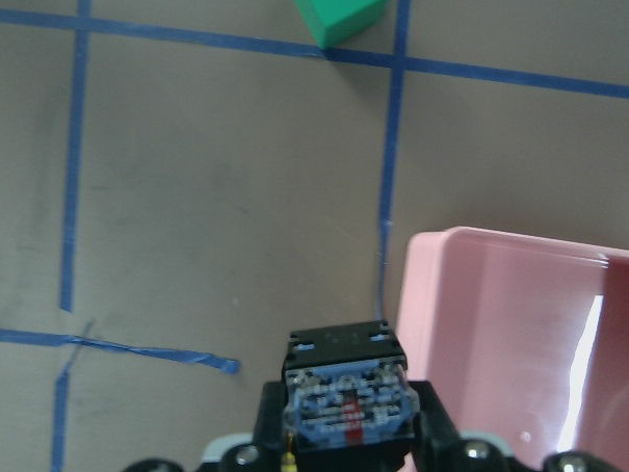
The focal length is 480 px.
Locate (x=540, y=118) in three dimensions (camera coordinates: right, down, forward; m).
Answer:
(0.171, -0.090, 0.368)

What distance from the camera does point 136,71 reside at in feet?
1.159

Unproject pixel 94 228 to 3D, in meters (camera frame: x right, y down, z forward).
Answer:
(-0.165, -0.006, 0.361)

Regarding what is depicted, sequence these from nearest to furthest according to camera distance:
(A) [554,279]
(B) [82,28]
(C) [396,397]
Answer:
(C) [396,397] < (B) [82,28] < (A) [554,279]

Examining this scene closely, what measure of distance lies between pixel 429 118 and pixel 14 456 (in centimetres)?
41.4

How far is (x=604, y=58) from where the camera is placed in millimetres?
367

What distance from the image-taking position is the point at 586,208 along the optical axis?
37.6cm

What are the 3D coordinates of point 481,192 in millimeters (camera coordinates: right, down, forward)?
(128, -33, 371)

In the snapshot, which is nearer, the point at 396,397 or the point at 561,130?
the point at 396,397

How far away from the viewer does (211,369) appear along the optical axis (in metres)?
0.373

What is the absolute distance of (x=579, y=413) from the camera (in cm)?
38.9

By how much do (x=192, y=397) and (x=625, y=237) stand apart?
0.360 m

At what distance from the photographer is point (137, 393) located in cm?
37.2

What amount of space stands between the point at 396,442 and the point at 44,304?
0.324 metres

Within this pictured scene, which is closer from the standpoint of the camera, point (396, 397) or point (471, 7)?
point (396, 397)

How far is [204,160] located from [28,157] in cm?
12.9

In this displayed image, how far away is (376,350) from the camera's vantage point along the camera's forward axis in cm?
14.4

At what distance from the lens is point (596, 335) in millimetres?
384

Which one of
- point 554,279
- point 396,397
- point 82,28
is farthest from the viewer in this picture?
point 554,279

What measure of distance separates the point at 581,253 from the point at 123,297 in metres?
0.352

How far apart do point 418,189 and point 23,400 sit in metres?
0.344

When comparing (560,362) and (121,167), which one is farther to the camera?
(560,362)

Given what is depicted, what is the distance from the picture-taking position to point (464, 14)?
1.184 feet
